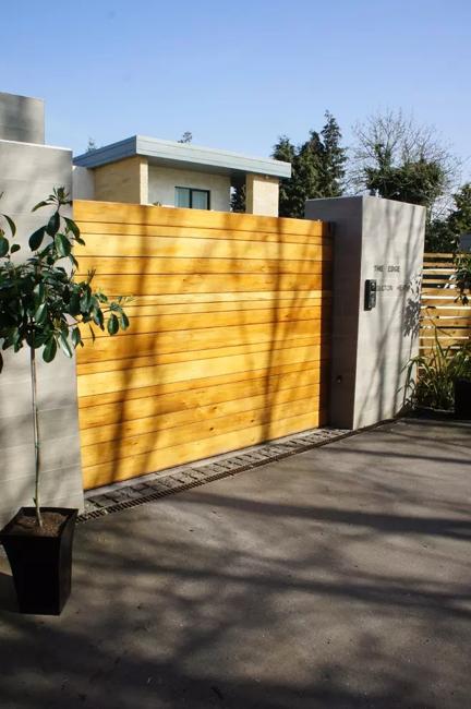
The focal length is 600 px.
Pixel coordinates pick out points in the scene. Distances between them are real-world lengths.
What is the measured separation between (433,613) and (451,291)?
534 cm

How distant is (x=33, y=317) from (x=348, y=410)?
13.8 feet

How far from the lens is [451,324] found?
7641mm

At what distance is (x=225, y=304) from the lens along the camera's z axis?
16.7ft

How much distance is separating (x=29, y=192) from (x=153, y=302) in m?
1.33

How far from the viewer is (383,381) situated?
6.59 metres

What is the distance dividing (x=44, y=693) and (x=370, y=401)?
470 centimetres

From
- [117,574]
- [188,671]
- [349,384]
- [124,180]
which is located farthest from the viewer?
[124,180]

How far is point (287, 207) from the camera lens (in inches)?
1379

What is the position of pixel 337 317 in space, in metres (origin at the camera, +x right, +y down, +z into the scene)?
(1.04, -0.37, 6.18)

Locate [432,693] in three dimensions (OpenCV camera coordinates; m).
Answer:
(0.77, 1.32, 2.35)

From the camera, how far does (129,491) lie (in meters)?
4.39

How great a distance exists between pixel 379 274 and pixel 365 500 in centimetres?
276

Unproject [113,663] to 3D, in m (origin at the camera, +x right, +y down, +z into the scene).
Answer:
(-0.51, 1.28, 2.51)

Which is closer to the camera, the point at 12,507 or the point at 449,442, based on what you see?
the point at 12,507

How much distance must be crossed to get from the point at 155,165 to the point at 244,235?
13.2 m

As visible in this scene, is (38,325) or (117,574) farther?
(117,574)

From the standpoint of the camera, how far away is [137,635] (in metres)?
2.71

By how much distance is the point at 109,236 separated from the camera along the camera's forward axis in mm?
4199

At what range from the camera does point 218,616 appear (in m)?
2.86

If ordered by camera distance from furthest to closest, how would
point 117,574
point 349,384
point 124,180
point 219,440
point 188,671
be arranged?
point 124,180 > point 349,384 > point 219,440 > point 117,574 > point 188,671

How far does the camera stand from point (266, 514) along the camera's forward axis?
4.06m

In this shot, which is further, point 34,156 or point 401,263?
point 401,263
